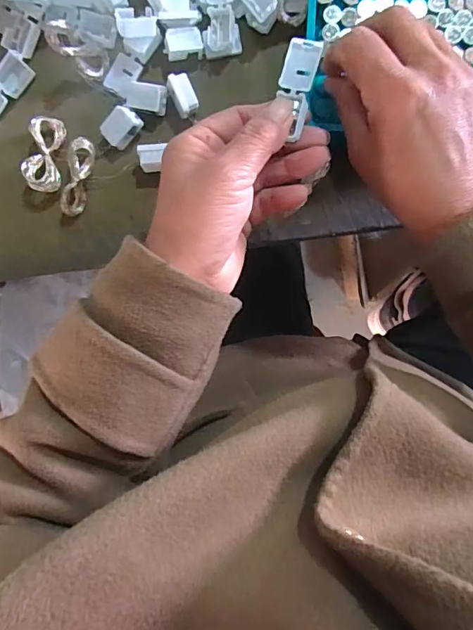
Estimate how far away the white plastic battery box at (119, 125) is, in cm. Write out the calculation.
Edges: (134, 111), (108, 143)
Real span ≈ 2.9 cm
Span in the image = √((134 - 108)² + (143 - 111)²) = 41 px
Focal length ≈ 450 px
Depth = focal length · real span / span in the image = 450 · 2.9 / 41 = 31.8 cm
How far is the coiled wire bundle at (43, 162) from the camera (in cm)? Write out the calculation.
Edges: (47, 116), (38, 192)
Real span ≈ 5.5 cm
Span in the image = √((47 - 38)² + (192 - 116)²) = 77 px
Depth = focal length · real span / span in the image = 450 · 5.5 / 77 = 32.1 cm
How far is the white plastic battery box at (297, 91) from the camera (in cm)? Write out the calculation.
Edges: (315, 40), (288, 142)
Real span ≈ 6.1 cm
Span in the image = √((315 - 288)² + (142 - 40)²) = 106 px
Depth = focal length · real span / span in the image = 450 · 6.1 / 106 = 25.9 cm
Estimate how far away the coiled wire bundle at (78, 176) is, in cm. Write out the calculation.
Edges: (83, 137), (72, 217)
Real span ≈ 5.9 cm
Span in the image = √((83 - 72)² + (217 - 137)²) = 81 px
Depth = focal length · real span / span in the image = 450 · 5.9 / 81 = 32.8 cm
